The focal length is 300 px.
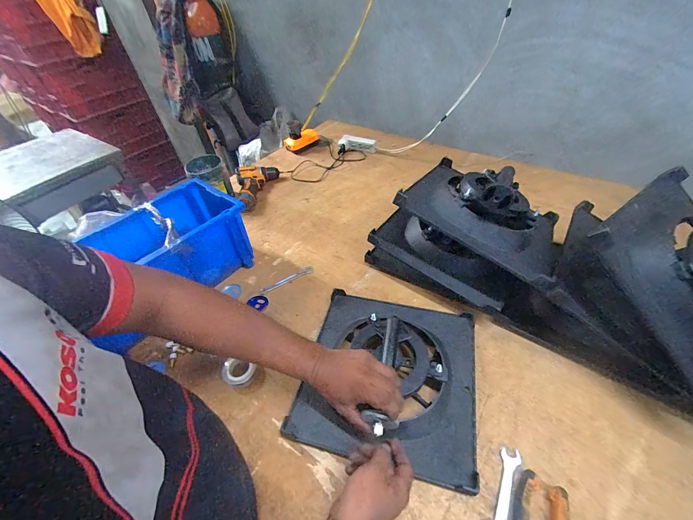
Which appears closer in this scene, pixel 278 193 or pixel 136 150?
pixel 278 193

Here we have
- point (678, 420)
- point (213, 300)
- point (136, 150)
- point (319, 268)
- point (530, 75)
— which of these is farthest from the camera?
point (136, 150)

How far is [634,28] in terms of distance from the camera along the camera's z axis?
741 millimetres

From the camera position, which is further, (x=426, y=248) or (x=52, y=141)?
(x=52, y=141)

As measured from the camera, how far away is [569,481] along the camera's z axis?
438 millimetres

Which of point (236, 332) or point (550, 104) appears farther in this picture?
point (550, 104)

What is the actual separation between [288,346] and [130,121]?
2.38 m

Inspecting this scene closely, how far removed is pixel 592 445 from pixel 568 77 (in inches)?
36.66

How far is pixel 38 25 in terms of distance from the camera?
1.58 m

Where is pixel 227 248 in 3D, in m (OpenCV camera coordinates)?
(-0.274, -0.027, 0.695)

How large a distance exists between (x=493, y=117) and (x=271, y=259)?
0.87 m

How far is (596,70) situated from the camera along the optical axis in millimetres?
817

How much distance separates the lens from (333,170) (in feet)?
3.55

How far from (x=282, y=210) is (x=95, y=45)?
1.91 meters

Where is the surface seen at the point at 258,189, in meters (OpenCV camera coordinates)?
(-0.295, -0.235, 1.011)

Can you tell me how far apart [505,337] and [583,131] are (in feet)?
2.39

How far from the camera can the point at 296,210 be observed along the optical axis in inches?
36.68

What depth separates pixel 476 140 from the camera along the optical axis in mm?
1072

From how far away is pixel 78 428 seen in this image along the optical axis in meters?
0.20

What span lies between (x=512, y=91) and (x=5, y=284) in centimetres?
119.1

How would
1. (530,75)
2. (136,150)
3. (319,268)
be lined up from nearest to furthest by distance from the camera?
(319,268)
(530,75)
(136,150)

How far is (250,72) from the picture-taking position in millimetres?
1380

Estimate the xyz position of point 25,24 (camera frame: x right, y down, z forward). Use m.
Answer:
(-1.668, -1.224, 1.563)
